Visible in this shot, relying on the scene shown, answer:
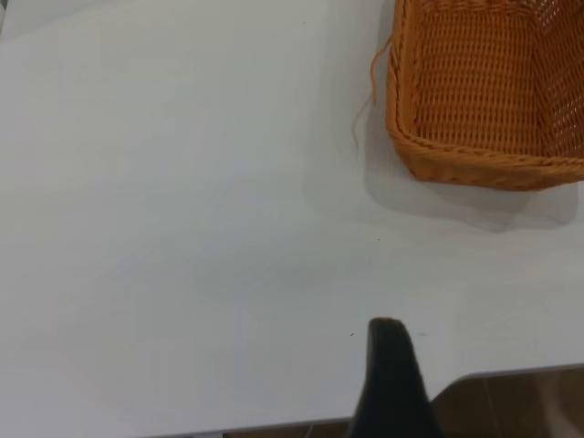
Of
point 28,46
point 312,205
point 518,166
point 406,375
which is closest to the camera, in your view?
point 406,375

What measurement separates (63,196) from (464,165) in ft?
1.234

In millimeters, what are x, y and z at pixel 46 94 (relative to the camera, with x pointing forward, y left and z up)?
(608, 271, 142)

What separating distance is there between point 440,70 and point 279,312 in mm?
319

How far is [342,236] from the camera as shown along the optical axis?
0.529 m

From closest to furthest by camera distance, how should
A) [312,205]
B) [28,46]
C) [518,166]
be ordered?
[518,166], [312,205], [28,46]

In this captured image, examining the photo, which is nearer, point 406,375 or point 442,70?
point 406,375

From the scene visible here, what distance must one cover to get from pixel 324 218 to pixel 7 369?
0.304 meters

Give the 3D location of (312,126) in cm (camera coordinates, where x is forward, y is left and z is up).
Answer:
(58.8, -1.5, 10.5)

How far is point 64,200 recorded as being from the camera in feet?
1.797

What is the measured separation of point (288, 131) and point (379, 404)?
51.2 cm

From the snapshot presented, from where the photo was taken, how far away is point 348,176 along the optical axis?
0.560m

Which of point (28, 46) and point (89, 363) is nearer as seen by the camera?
point (89, 363)

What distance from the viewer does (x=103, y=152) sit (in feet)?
1.879

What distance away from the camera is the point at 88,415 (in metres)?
0.455

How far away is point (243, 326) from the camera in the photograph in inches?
19.24

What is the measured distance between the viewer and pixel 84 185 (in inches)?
21.84

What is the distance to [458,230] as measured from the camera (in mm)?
532

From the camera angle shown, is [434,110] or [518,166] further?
[434,110]

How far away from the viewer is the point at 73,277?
20.08 inches

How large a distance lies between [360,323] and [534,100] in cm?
30.2

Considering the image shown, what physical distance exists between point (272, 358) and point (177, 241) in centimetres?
14.4

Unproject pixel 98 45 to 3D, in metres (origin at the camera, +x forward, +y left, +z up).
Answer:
(0.641, 0.227, 0.205)
